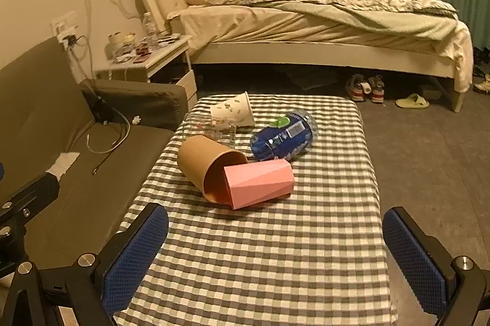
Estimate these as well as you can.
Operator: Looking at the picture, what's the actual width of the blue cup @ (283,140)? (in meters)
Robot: Just about 0.068 meters.
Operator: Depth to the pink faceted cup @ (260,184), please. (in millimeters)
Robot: About 349 millimeters.
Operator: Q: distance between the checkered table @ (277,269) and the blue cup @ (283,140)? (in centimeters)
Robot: Close to 20.1 centimeters.
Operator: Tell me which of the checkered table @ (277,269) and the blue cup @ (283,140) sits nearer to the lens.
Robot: The checkered table is the nearer one.
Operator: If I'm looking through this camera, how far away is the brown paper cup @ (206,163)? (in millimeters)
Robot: Estimated at 342 millimeters.
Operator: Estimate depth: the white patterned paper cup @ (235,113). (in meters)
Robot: About 0.499 meters from the camera.
